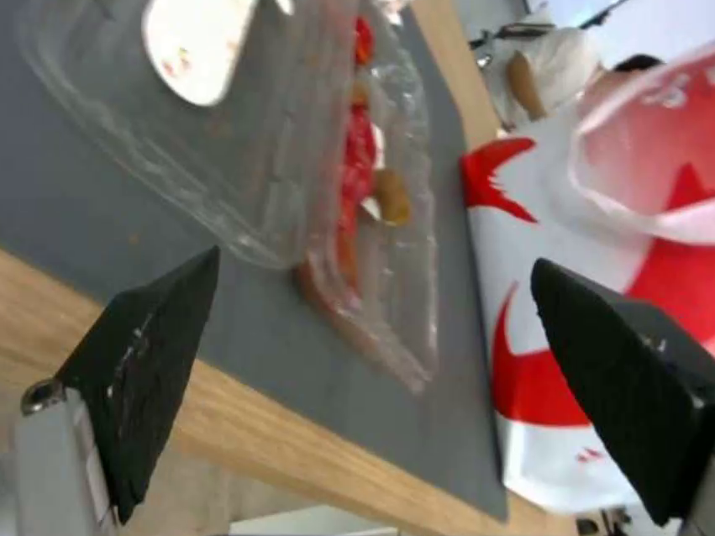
Which is nearer to the camera, would you say: the point at <640, 192> or the point at <18, 277>? -> Looking at the point at <640, 192> and the point at <18, 277>, what sits nearer the lens is the point at <18, 277>.
Can you tell how far the point at <413, 40> is from the camera? -> From the viewpoint of this photo, the point at <413, 40> is 43.0 cm away.
If you measured from the camera, would the point at <542, 449> or the point at <492, 268> be closer? -> Of the point at <542, 449> and the point at <492, 268>, nearest the camera position is the point at <542, 449>.
What's the camera's distance to the point at <222, 134>? -> Seen from the camera, the point at <222, 134> lies at a depth of 16.7 cm.
What's the 3D distance the point at <542, 449> to the point at <492, 268>? -> The estimated distance from the point at <492, 268> to the point at <542, 449> is 13.0 cm.
